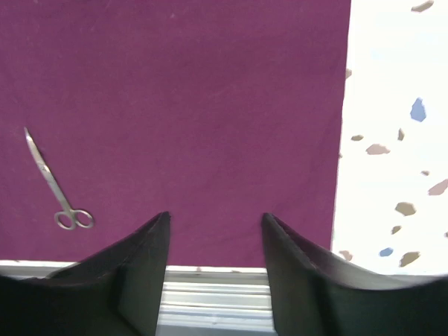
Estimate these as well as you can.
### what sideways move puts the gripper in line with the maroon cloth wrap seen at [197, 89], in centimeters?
Best guess: 1.7 centimeters left.

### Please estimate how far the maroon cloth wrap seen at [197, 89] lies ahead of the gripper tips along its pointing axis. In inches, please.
5.9 inches from the fingertips.

